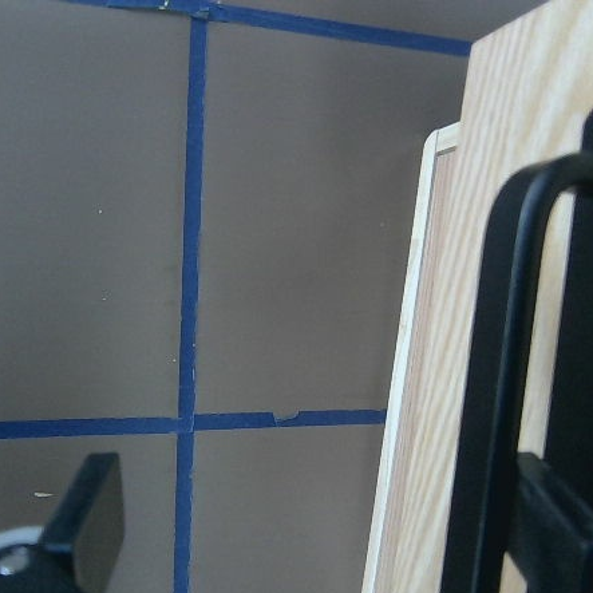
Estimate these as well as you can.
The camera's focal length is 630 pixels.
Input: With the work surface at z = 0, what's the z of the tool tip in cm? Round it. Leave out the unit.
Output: 22
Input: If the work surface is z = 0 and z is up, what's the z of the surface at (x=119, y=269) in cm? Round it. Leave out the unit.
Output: 0
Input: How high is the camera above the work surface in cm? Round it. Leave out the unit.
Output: 36
